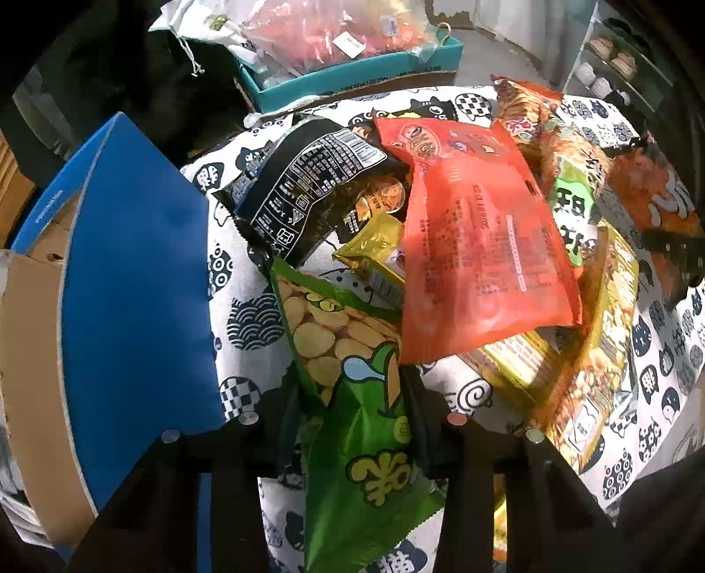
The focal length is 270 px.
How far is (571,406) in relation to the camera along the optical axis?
0.270ft

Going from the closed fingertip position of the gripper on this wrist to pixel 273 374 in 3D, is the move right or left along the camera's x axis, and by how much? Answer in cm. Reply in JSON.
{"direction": "left", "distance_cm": 4.3}

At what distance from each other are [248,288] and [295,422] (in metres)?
0.096

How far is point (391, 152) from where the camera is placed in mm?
135

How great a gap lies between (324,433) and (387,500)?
3.7 cm

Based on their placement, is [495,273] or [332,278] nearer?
[495,273]

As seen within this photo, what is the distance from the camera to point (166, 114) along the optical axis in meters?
0.339

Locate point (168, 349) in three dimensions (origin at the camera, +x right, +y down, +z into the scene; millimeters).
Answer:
(-92, 26, 112)

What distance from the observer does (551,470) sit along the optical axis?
47mm

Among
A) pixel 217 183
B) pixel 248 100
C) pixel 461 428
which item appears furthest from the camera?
pixel 248 100

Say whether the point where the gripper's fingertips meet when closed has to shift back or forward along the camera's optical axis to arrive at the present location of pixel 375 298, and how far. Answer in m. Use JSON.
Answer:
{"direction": "forward", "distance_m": 0.033}

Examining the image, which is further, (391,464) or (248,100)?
(248,100)

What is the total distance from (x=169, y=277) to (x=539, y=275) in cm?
19.5

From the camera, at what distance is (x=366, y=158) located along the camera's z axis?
130 millimetres

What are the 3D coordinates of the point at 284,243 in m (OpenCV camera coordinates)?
(-0.037, -0.030, 0.147)

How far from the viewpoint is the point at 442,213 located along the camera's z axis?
119 millimetres

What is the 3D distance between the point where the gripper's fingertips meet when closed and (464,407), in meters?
0.079

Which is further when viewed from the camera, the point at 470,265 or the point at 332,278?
the point at 332,278

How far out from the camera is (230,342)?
151mm

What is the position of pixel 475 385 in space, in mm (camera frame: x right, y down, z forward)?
(78, 55, 150)

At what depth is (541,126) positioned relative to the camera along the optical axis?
13.2 centimetres

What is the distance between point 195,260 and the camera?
0.512ft

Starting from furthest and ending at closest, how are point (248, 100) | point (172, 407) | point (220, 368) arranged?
point (248, 100) > point (220, 368) > point (172, 407)

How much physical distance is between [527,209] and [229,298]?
7.12 inches

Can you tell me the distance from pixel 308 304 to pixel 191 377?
81mm

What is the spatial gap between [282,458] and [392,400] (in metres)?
0.048

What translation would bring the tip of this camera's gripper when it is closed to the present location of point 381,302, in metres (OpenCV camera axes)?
(0.019, -0.032, 0.032)
